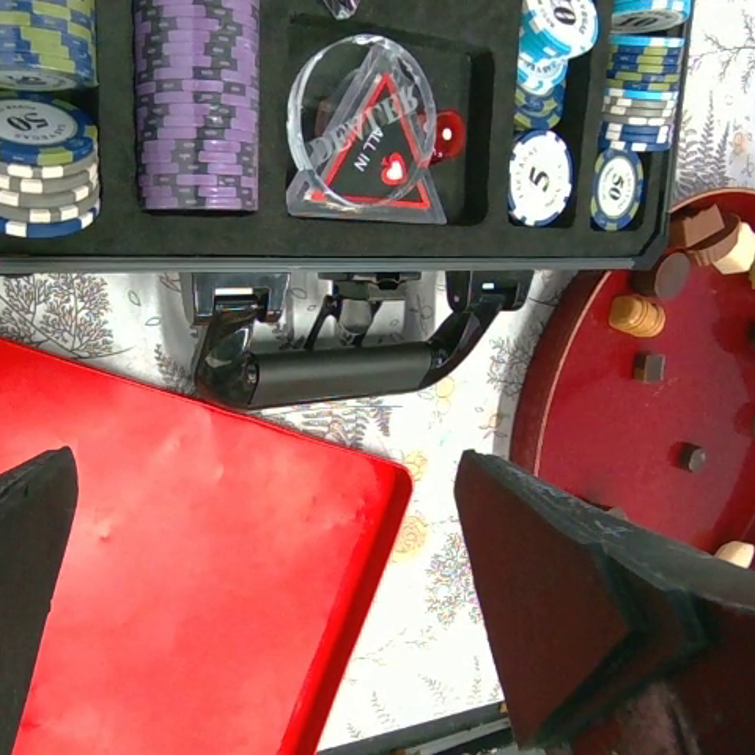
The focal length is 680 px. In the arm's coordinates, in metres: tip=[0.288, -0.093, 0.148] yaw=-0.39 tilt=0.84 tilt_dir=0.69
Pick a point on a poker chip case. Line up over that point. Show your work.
Poker chip case: pixel (461, 35)
Going straight down, the gripper lands at: (113, 383)
Gap right in the image ≈ 0.122 m
Gap up in the image ≈ 0.132 m
Image right, in the arm's axes = (cos(yaw), sin(yaw)) = (cos(-0.39), sin(-0.39)) = (0.925, -0.380)
Image up, in the arm's axes = (-sin(yaw), cos(yaw)) = (0.380, 0.925)
Move = gap right * image right + gap up * image up = 0.122 * (0.925, -0.380) + 0.132 * (0.380, 0.925) = (0.163, 0.076) m
Target = tip + move = (0.288, -0.093) + (0.163, 0.076) = (0.451, -0.017) m
Distance to move = sqrt(0.163^2 + 0.076^2) = 0.180 m
Lined up before the move (within 0.02 m)? 0.180 >= 0.02, so no
